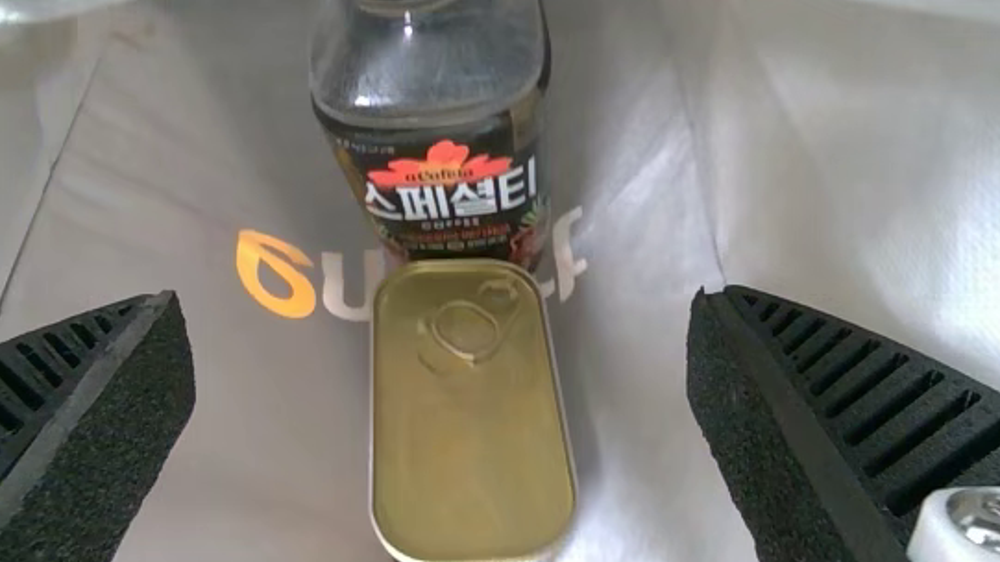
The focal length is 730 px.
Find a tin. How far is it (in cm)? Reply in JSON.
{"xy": [472, 440], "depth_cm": 20.8}
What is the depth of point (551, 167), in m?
0.31
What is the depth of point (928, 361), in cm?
8.5
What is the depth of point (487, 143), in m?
0.19
